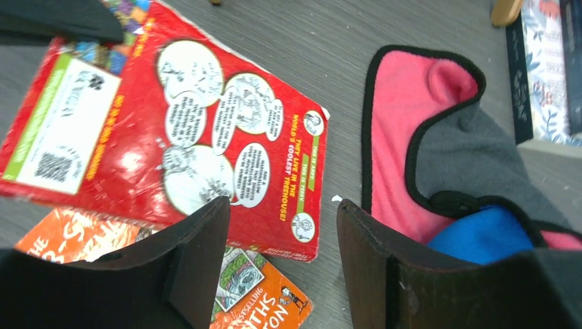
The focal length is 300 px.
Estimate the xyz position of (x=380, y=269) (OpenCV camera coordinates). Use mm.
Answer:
(25, 28, 81)

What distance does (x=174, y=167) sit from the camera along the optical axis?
17.4cm

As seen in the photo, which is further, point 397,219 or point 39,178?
point 397,219

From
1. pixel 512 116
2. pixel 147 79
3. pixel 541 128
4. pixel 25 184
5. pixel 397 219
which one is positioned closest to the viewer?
pixel 25 184

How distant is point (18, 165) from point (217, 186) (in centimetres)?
9.5

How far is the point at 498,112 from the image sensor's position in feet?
1.094

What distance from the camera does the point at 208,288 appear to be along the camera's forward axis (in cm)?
11.1

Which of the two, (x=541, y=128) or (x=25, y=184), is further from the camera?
(x=541, y=128)

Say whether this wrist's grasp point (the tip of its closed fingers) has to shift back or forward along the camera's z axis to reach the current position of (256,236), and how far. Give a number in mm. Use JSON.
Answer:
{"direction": "forward", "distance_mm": 48}

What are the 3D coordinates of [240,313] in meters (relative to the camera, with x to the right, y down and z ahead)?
(-0.035, 0.108, 0.219)

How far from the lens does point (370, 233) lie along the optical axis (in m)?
0.096

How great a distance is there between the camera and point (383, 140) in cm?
29.9

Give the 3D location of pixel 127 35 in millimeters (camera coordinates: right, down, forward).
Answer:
(-90, -75, 165)

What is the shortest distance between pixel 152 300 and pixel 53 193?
0.112 meters

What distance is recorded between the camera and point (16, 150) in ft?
0.441

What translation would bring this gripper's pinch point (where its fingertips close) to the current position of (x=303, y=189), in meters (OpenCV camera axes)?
(0.015, -0.002, 0.077)

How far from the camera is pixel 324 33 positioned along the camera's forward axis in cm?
32.9

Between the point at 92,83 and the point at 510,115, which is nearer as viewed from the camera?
the point at 92,83

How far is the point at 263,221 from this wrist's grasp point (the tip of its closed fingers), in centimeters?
5.7

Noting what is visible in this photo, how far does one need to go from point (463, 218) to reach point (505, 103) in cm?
16.7

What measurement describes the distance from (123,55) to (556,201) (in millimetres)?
417

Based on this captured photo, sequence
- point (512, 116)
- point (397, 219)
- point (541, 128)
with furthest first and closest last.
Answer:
point (512, 116) → point (541, 128) → point (397, 219)

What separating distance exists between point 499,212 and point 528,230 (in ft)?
0.088

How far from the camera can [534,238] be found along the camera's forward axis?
0.770 ft

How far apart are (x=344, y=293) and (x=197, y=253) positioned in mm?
200

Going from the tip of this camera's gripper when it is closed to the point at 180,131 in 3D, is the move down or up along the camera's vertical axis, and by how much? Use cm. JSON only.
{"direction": "up", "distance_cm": 4.0}

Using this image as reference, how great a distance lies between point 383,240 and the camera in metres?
0.090
